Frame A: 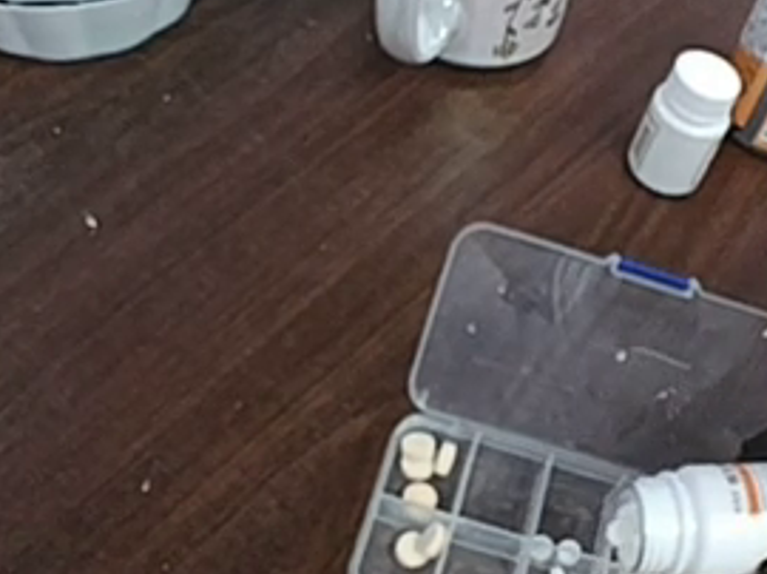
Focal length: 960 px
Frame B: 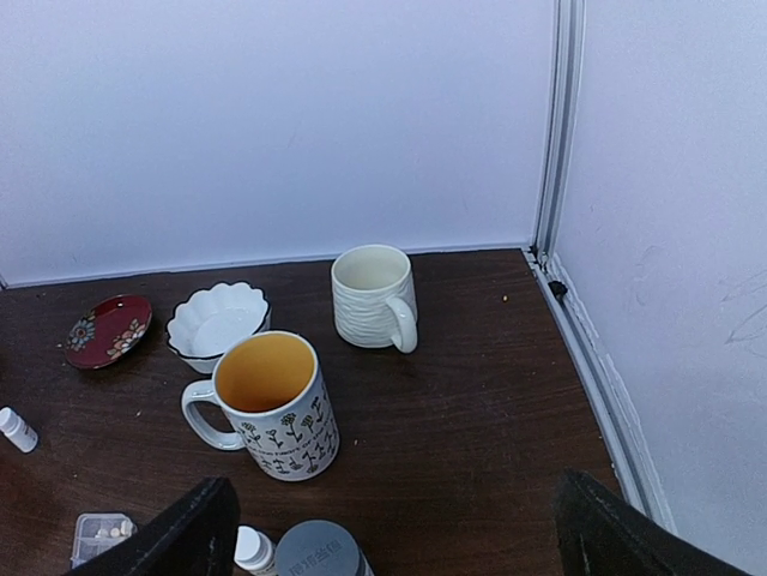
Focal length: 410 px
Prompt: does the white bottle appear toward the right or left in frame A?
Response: Right

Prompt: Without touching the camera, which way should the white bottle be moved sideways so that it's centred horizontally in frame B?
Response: Right

